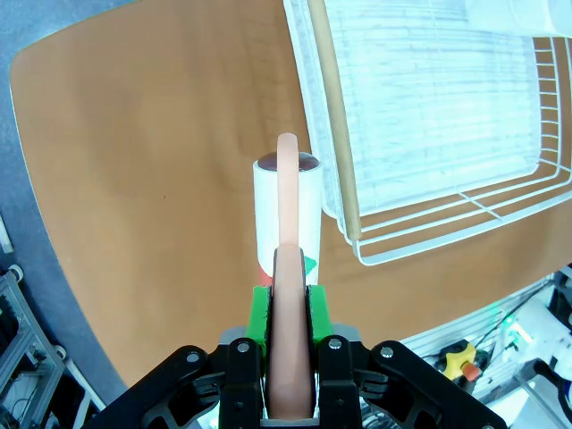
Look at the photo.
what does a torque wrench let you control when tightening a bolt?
how much torque is applied
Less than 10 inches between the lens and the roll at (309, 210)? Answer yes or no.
yes
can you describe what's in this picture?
a robot gripper with green pads reaches over a brown table, with a white cylinder in front of it and a white wire rack off to the right.
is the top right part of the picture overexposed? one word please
yes
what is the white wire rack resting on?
it's resting on a brown tabletop.
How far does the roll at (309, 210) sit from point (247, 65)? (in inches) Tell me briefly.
Approximately 10.4 inches.
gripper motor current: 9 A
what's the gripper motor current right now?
9 A
